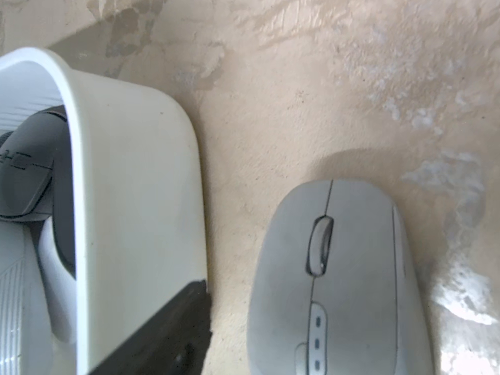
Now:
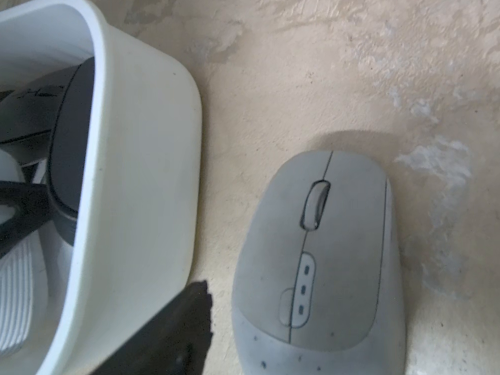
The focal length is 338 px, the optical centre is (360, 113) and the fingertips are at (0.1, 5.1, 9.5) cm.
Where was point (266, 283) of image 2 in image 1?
[279, 338]
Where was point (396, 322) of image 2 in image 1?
[420, 356]
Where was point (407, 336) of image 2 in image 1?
[434, 366]
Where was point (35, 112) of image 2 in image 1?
[27, 172]
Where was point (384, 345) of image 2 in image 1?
out of view
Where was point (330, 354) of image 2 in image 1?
out of view
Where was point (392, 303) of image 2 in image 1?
[414, 340]
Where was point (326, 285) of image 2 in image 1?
[340, 336]
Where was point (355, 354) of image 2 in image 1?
out of view
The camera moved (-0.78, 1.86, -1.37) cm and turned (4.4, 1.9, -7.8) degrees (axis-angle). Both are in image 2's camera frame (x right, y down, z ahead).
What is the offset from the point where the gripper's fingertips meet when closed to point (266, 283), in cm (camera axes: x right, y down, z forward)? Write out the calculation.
Match in image 1: (279, 338)
Lens distortion: small
With the camera's turn undone = (279, 338) rotated by (-4.4, -1.9, 7.8) degrees = (228, 365)
Shift in y = 365 - 283 = 82 px
Pixels from centre = 365 - 113 = 252 px
Depth = (focal length * move down - pixels from centre * move ahead) / shift = (338 * 1.86 - 252 * (-1.37)) / 82 = (628.68 - (-345.24)) / 82 = 973.92 / 82 = 11.9 cm
Right of the camera ~ -3.3 cm
Down from the camera ~ 5.6 cm
From the fingertips = (right, down, depth) - fingertips = (-3.3, 5.6, 11.9) - (0.1, 5.1, 9.5) = (-3.4, 0.5, 2.4) cm
Would the fingertips close on that exact spot? no
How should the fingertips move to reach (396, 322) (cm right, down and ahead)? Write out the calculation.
Match in image 1: (420, 356)
Lens distortion: small
With the camera's turn undone = (420, 356) rotated by (-4.4, -1.9, 7.8) degrees = (375, 402)
Shift in y = 402 - 322 = 80 px
Pixels from centre = 402 - 113 = 289 px
Depth = (focal length * move down - pixels from centre * move ahead) / shift = (338 * 1.86 - 289 * (-1.37)) / 80 = (628.68 - (-395.93)) / 80 = 1024.61 / 80 = 12.8 cm
Right of the camera ~ 1.4 cm
Down from the camera ~ 7.4 cm
From the fingertips = (right, down, depth) - fingertips = (1.4, 7.4, 12.8) - (0.1, 5.1, 9.5) = (1.3, 2.3, 3.3) cm
Would the fingertips close on that exact spot? no
